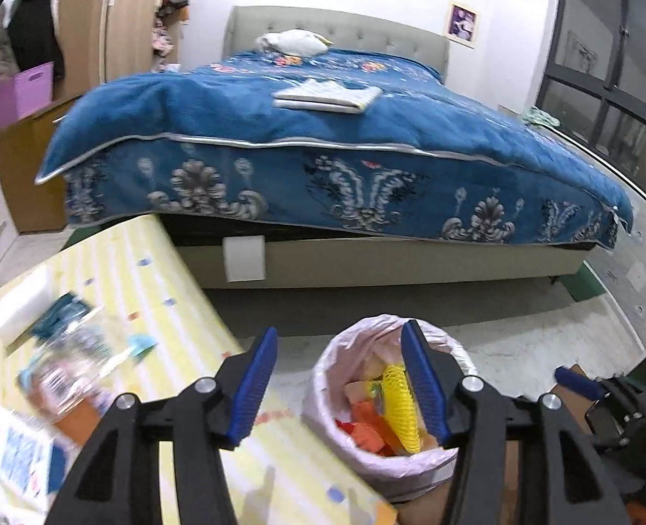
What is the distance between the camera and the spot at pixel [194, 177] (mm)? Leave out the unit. 434
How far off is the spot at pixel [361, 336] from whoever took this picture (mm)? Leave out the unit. 457
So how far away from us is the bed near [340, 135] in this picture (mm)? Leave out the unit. 415
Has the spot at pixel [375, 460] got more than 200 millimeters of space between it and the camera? yes
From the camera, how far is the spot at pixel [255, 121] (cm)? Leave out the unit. 38
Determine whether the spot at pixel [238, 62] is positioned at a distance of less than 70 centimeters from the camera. no
